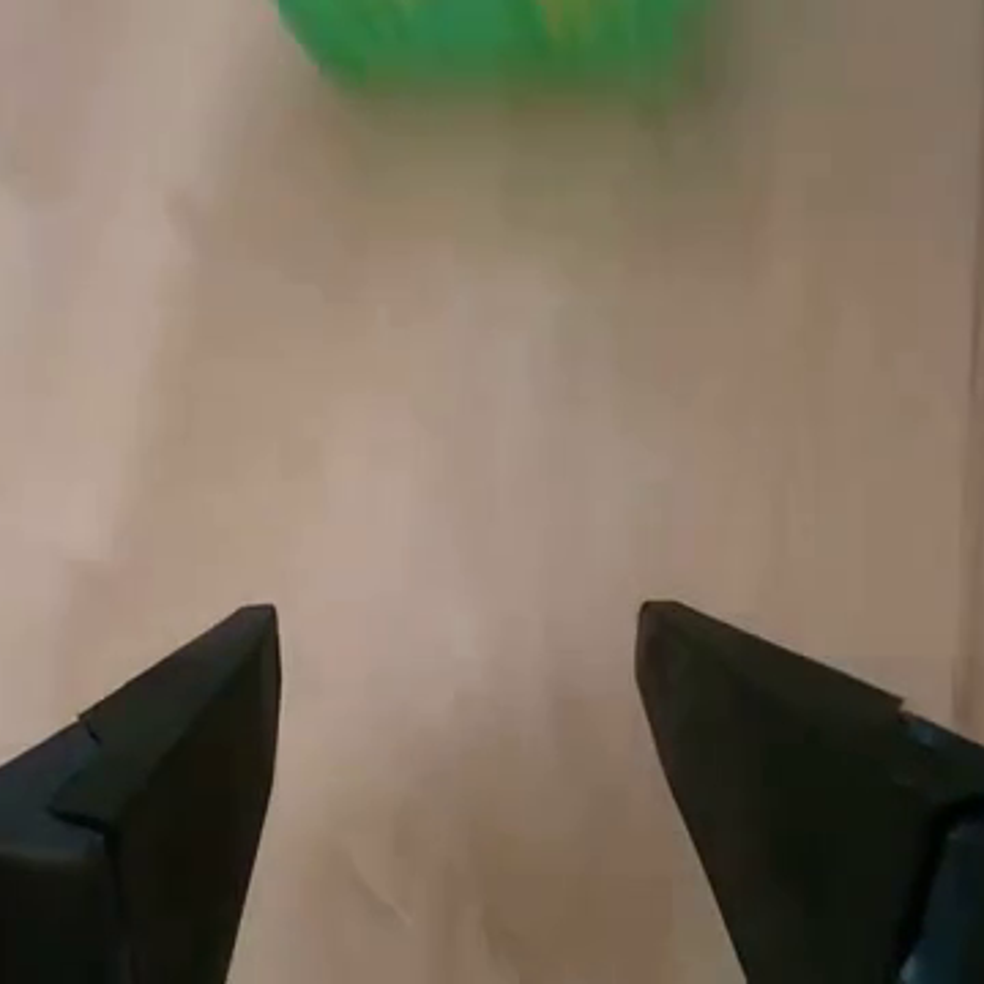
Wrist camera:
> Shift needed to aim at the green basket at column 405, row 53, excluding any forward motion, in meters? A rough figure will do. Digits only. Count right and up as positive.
[0.00, 0.09]
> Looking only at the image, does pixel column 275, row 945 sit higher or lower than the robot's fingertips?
lower
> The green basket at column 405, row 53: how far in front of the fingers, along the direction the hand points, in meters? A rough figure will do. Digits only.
0.15
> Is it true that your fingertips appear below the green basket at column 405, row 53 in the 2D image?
yes
